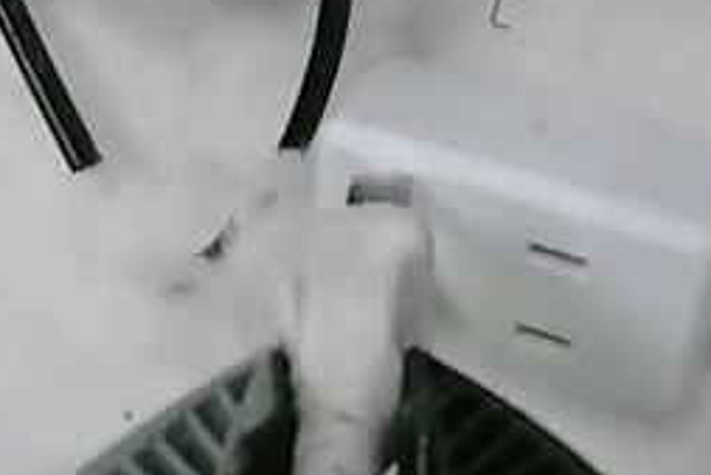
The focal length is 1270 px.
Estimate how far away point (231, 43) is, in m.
0.18
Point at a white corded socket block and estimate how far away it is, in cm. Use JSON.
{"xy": [594, 268], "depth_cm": 15.2}
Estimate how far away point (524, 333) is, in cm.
16.1
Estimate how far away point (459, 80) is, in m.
0.17
